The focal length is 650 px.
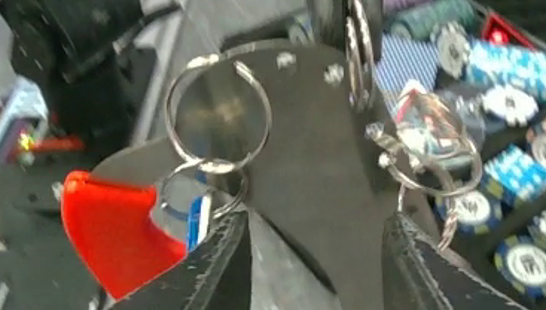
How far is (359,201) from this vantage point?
13.5 centimetres

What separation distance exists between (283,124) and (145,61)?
0.487 m

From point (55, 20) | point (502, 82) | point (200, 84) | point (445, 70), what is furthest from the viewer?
point (445, 70)

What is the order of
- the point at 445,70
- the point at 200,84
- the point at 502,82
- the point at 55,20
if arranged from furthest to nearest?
the point at 445,70
the point at 502,82
the point at 55,20
the point at 200,84

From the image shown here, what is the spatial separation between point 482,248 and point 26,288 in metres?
0.293

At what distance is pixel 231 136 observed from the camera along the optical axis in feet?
0.415

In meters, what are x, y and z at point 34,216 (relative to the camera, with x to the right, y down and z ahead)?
(-0.169, 0.044, 0.475)

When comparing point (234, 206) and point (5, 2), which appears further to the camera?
point (5, 2)

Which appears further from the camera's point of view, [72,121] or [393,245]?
[72,121]

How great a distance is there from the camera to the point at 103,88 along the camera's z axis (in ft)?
1.619

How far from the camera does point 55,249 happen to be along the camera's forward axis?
454mm

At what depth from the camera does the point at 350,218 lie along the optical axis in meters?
0.137

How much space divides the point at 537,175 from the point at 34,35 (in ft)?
1.110

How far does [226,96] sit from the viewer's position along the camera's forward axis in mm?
122

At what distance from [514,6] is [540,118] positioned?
0.138 meters

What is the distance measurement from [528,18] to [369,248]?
1.493 ft

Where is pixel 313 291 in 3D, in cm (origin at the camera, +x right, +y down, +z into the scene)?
(2.7, 8.9, 42.0)

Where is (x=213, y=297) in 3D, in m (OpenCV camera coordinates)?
(-0.009, 0.021, 0.097)

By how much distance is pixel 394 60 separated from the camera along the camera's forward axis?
478 mm

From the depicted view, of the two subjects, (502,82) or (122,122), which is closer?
(502,82)

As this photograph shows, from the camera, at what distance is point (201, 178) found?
133 mm

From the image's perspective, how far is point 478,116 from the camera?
434 millimetres
